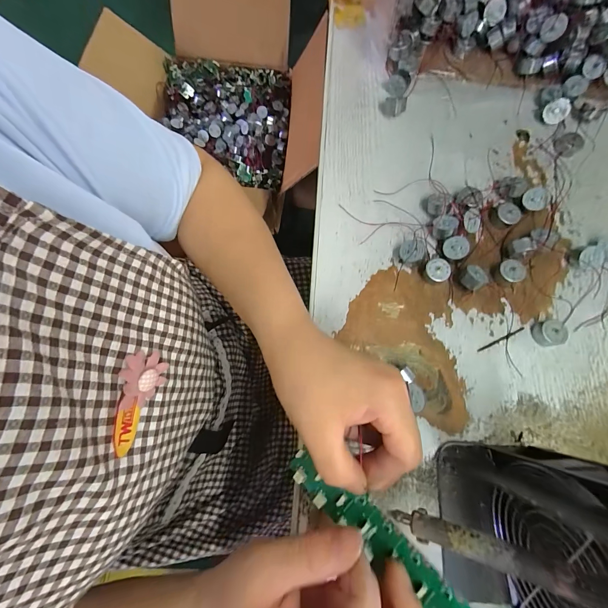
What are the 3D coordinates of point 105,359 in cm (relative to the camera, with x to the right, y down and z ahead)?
(-12.1, 3.4, 18.0)

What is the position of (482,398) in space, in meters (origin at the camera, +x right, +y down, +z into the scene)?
(0.161, 0.085, 0.265)

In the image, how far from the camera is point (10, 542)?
5.36 inches

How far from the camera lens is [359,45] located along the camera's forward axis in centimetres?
37.1

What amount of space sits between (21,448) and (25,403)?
0.020m

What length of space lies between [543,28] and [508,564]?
50.1 cm

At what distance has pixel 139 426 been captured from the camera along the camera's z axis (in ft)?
0.649

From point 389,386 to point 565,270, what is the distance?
26.9 centimetres

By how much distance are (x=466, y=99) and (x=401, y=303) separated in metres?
0.276

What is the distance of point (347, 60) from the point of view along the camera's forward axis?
366 millimetres

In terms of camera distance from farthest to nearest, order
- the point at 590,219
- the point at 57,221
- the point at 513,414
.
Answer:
the point at 590,219
the point at 513,414
the point at 57,221

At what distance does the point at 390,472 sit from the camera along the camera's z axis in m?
0.173

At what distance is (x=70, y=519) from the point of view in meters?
0.163

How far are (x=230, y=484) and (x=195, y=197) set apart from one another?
39.3 cm

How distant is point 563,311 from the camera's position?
28.7cm

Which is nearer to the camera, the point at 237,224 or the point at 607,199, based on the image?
the point at 237,224

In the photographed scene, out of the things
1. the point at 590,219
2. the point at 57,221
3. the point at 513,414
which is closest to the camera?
the point at 57,221

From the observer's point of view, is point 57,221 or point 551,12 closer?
point 57,221

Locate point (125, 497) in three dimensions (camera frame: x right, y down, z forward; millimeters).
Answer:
(-114, 124, 188)

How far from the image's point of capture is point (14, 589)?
14.9 cm

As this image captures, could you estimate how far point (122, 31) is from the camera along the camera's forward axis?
0.623 meters

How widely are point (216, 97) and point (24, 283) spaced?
69.9 cm

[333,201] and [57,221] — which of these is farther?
[333,201]
